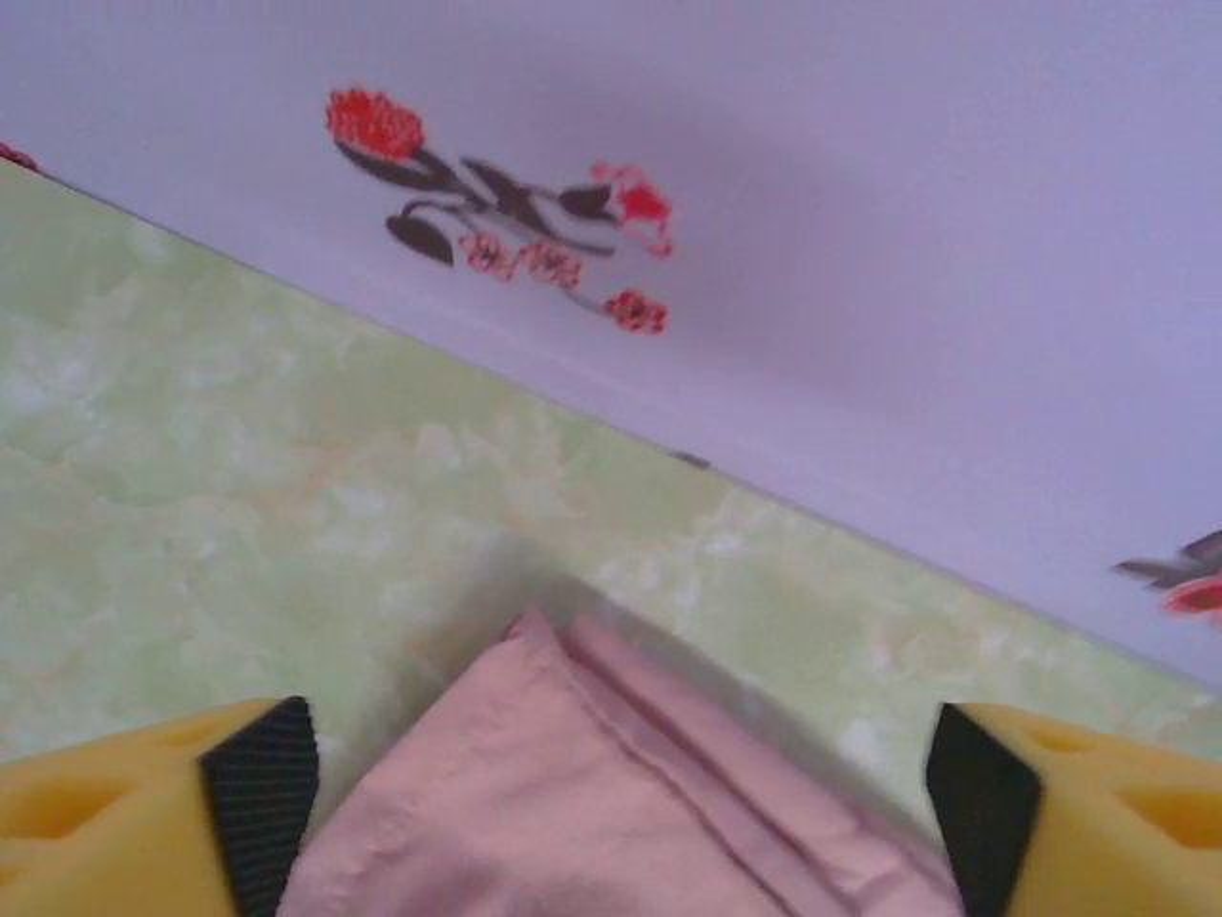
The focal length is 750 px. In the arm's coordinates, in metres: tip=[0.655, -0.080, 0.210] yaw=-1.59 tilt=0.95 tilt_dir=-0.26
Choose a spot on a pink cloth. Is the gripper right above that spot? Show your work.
Pink cloth: at (569, 784)
Going straight down, the gripper lands at: (454, 740)
Gap right in the picture: about 0.042 m
Gap up in the picture: about -0.013 m
Picture right, in the arm's axes = (cos(yaw), sin(yaw)) = (cos(-1.59), sin(-1.59)) = (-0.019, -1.000)
Picture up, in the arm's axes = (-sin(yaw), cos(yaw)) = (1.000, -0.019)
Move = gap right * picture right + gap up * picture up = 0.042 * (-0.019, -1.000) + (-0.013) * (1.000, -0.019) = (-0.014, -0.042) m
New position = tip + move = (0.655, -0.080) + (-0.014, -0.042) = (0.641, -0.122) m
Length of the move = sqrt((-0.014)^2 + (-0.042)^2) = 0.044 m
Lined up (within 0.02 m)? 0.044 >= 0.02, so no
